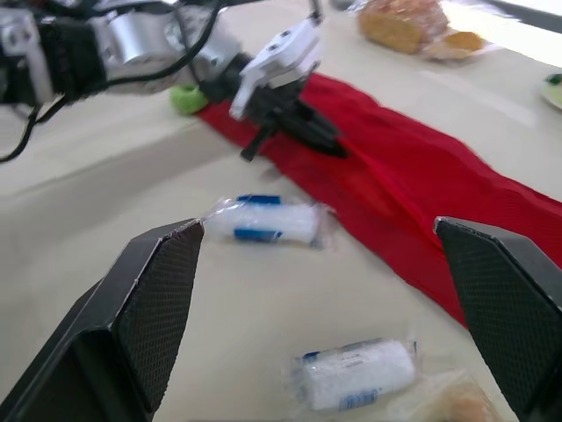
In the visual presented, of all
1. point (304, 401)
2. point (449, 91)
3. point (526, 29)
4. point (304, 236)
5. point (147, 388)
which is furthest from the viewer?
point (526, 29)

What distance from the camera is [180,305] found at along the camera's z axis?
3.25 inches

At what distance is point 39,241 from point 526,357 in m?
0.337

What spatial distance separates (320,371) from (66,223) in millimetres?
251

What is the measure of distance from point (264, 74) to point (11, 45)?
0.182 metres

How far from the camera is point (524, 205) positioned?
312 millimetres

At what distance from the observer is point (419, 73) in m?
0.519

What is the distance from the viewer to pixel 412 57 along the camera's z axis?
55.8 cm

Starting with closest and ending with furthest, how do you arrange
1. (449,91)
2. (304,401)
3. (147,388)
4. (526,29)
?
(147,388) → (304,401) → (449,91) → (526,29)

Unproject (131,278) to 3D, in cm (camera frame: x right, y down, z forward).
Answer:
(-2.9, 1.2, 6.4)

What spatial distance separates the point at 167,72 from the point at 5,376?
0.837 feet

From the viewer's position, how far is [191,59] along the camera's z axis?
30.1 centimetres

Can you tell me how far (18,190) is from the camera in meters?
0.327

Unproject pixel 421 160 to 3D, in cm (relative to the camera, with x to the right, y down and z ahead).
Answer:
(14.2, -5.4, 35.3)

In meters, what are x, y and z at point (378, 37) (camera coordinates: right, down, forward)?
(0.161, -0.299, 0.577)

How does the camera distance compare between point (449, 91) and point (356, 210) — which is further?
point (449, 91)

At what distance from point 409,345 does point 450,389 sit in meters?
0.035

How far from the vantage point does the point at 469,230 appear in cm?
8.5

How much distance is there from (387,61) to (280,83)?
0.330 m

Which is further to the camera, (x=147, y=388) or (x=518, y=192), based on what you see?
(x=518, y=192)

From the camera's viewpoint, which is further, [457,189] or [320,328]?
[457,189]

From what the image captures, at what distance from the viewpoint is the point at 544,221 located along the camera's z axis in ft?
0.982

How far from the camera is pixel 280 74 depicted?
287 millimetres
